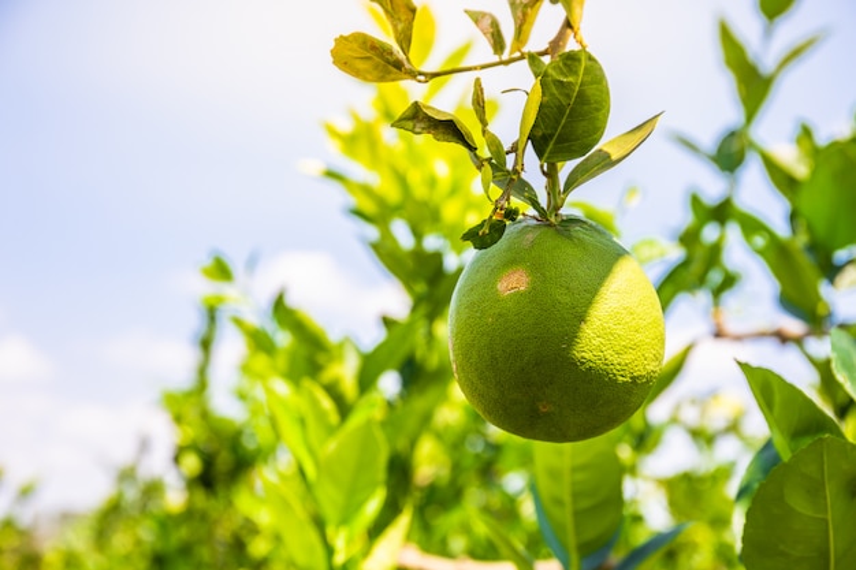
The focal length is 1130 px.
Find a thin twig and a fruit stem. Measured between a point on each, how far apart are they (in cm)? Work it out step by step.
Thin twig: at (476, 67), depth ≈ 40.8 cm
Fruit stem: at (553, 192), depth ≈ 42.6 cm
Gap across the image ≈ 5.3 cm
Depth gap = 42.6 − 40.8 = 1.8 cm
Distance = √(gap across the image² + depth gap²) = √(5.3² + 1.8²) = 5.6 cm
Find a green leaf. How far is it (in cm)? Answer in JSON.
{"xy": [580, 491], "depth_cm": 56.7}
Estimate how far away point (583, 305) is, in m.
0.403
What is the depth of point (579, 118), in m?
0.399
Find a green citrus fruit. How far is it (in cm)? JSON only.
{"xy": [555, 332], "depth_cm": 39.7}
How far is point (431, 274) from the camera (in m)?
0.742
